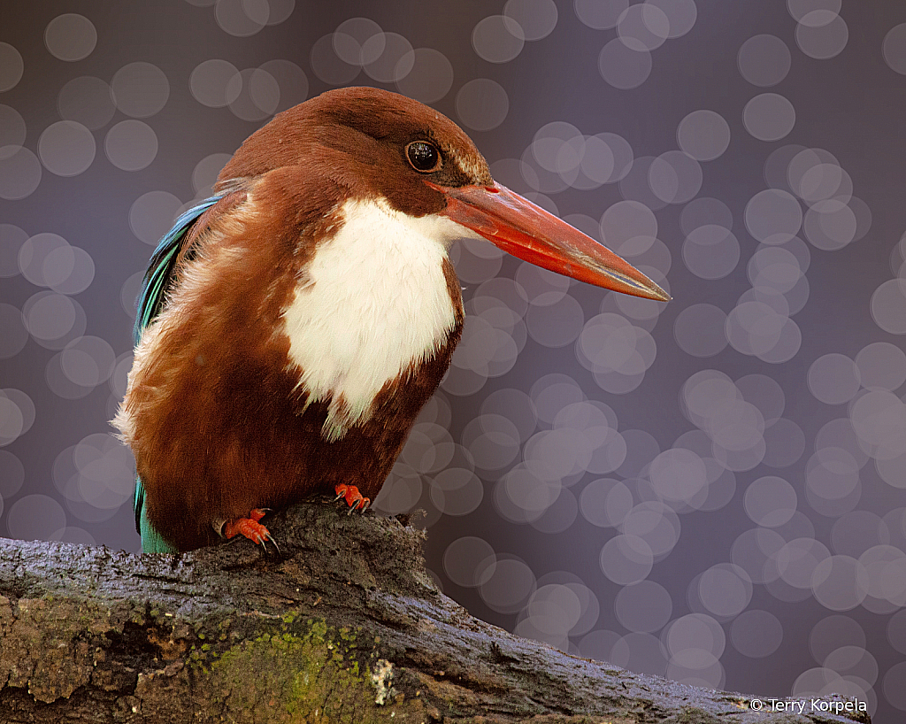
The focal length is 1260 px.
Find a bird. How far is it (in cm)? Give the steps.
Pixel: (316, 313)
Edges: (135, 512), (470, 142)
Apparent span = sqrt((470 - 135)**2 + (512 - 142)**2) = 499 px
Physical span ~ 14.0 cm
Distance = focal length * physical span / apparent span = 1260 * 14.0 / 499 = 35.4 cm
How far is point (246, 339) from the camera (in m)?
0.34
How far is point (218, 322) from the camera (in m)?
0.34
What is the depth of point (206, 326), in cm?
34.1
